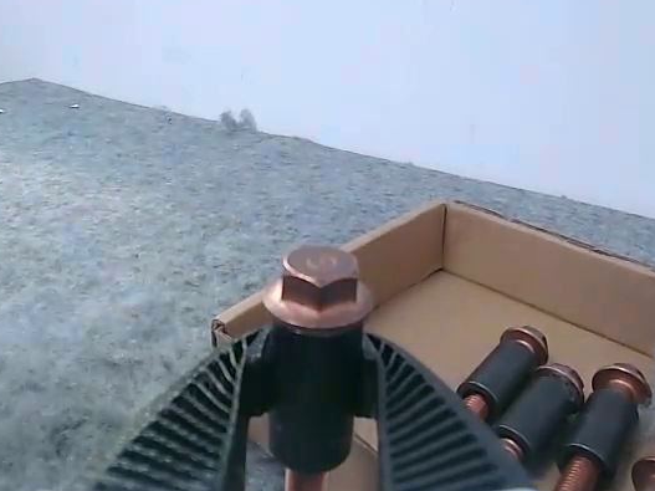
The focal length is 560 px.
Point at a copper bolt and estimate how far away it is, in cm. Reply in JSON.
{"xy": [320, 295], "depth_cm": 10.3}
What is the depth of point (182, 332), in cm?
24.8
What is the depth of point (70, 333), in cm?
24.1
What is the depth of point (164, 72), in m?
0.56
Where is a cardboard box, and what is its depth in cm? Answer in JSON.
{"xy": [455, 274], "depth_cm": 30.1}
